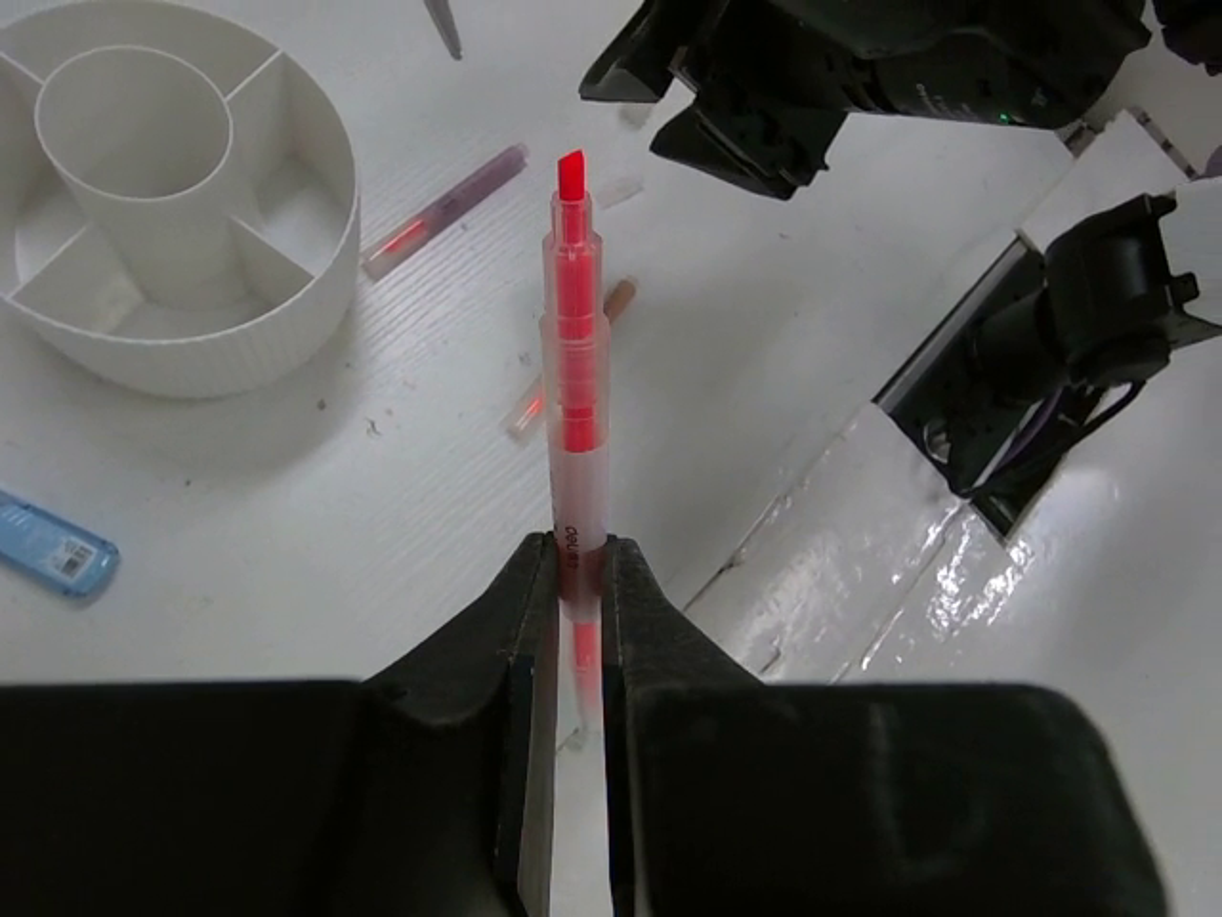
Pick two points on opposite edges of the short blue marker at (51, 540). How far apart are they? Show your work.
True span ≈ 2.5 cm
Endpoints: (34, 577), (62, 520)
Apparent span = √((62 - 34)² + (577 - 520)²) = 64 px
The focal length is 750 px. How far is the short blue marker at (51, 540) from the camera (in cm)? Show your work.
Depth = focal length · true span / apparent span = 750 · 2.5 / 64 = 29.3 cm
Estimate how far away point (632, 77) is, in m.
0.277
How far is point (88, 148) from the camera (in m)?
0.275
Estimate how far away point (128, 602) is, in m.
0.328
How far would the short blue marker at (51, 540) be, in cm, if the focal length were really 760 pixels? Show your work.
Depth = focal length · true span / apparent span = 760 · 2.5 / 64 = 29.7 cm
